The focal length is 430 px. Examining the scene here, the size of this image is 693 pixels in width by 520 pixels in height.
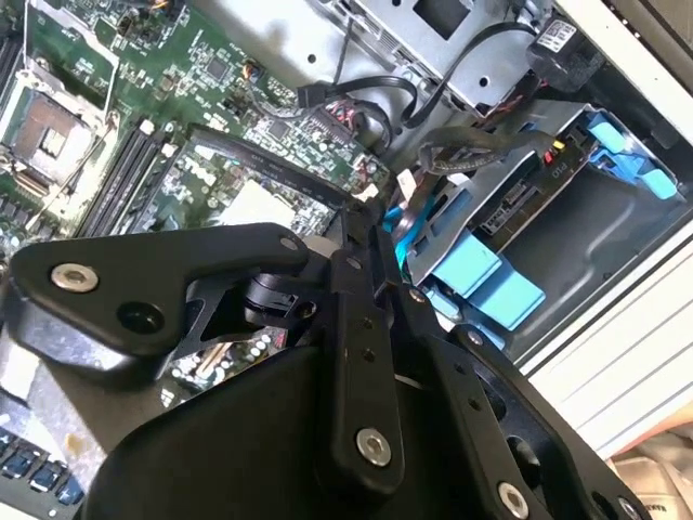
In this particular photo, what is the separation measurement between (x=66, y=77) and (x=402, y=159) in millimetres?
251

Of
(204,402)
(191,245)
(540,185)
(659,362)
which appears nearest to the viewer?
(204,402)

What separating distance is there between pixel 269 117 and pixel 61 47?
152 millimetres

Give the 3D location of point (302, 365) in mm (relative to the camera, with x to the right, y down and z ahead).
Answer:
(-8, 21, 83)

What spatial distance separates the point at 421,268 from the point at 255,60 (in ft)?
0.633

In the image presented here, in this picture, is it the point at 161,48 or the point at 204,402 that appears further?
the point at 161,48

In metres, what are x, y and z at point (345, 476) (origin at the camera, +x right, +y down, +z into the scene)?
(0.000, 0.030, 0.059)

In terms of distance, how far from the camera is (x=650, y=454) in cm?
58.3

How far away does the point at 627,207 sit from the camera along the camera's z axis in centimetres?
22.6

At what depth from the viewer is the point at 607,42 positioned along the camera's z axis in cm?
15.6

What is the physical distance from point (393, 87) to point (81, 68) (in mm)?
222

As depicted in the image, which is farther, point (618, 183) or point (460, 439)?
point (618, 183)

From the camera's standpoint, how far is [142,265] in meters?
0.078

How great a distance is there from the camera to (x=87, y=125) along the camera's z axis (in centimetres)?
31.3

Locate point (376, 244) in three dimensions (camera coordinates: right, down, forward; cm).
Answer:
(1.1, -0.5, 14.7)

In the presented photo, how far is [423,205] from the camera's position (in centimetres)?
22.9

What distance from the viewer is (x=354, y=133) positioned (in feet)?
1.021

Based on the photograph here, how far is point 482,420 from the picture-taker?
0.078m

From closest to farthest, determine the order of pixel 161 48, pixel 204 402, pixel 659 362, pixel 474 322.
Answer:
pixel 204 402 → pixel 474 322 → pixel 161 48 → pixel 659 362

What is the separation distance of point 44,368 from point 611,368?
0.466 metres

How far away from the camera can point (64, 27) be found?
29.3 centimetres

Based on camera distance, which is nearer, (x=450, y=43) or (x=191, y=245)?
(x=191, y=245)

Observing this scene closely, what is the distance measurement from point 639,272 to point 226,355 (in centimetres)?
31.6
